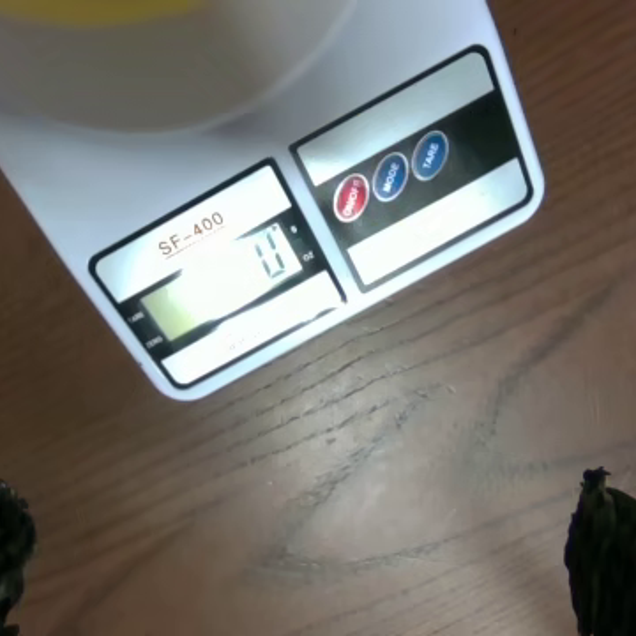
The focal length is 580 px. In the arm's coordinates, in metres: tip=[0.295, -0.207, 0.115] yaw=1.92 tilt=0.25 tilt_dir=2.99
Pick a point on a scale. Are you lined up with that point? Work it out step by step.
Scale: at (239, 228)
Spot straight below the gripper: (263, 343)
Offset right in the image ~ -0.008 m
Offset up in the image ~ 0.040 m
Image right, in the arm's axes = (cos(yaw), sin(yaw)) = (cos(1.92), sin(1.92)) = (-0.342, 0.940)
Image up, in the arm's axes = (-sin(yaw), cos(yaw)) = (-0.940, -0.342)
Move = offset right * image right + offset up * image up = -0.008 * (-0.342, 0.940) + 0.040 * (-0.940, -0.342) = (-0.035, -0.021) m
Target = tip + move = (0.295, -0.207) + (-0.035, -0.021) = (0.260, -0.228) m
Length of the move = sqrt((-0.035)**2 + (-0.021)**2) = 0.041 m
Lined up (within 0.02 m)? 0.041 >= 0.02, so no
